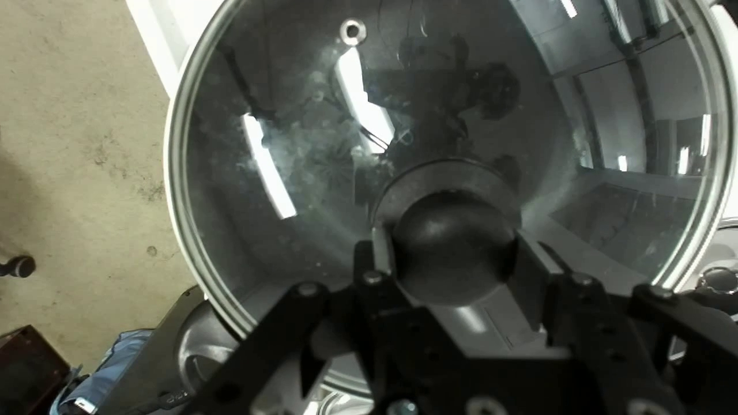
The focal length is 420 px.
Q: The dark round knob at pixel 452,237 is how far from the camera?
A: Roughly 15.2 cm
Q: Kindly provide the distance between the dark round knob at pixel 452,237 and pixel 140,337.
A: Roughly 151.0 cm
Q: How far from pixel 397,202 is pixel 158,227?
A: Roughly 144.3 cm
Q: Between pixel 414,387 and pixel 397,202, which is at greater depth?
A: Pixel 397,202
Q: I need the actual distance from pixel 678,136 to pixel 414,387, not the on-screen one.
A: Roughly 18.1 cm
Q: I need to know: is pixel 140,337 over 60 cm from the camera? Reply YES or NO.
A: YES
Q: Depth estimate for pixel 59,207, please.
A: Roughly 141.3 cm
